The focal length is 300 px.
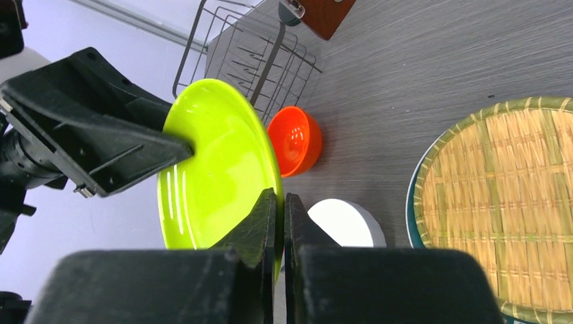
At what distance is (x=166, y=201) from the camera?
0.235 m

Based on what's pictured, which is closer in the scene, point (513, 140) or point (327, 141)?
point (513, 140)

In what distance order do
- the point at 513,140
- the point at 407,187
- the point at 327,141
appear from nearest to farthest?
the point at 513,140 → the point at 407,187 → the point at 327,141

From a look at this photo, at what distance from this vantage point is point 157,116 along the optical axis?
0.242m

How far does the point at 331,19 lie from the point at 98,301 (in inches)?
20.37

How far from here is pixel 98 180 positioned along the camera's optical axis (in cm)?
22.4

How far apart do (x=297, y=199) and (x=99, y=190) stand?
17.9 centimetres

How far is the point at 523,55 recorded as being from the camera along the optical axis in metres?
0.282

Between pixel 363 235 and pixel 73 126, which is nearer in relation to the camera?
pixel 73 126

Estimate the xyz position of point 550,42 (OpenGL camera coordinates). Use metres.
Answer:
(0.241, 0.110, -0.268)

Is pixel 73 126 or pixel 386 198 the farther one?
pixel 386 198

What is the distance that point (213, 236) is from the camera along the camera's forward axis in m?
0.212

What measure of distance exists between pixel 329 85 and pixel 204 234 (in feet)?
1.137

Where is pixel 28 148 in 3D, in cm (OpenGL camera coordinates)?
(-20.9, 1.1, -23.7)

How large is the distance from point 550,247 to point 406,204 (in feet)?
0.391

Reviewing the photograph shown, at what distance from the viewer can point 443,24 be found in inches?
13.77

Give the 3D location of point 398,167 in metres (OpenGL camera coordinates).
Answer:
(0.139, -0.007, -0.366)

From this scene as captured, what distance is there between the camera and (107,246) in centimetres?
81.7

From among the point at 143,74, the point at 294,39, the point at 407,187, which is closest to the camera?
the point at 407,187

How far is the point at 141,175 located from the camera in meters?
0.226

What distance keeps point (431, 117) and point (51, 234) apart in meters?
0.891

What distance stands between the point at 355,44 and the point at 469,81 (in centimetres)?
18.9

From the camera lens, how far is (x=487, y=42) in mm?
309
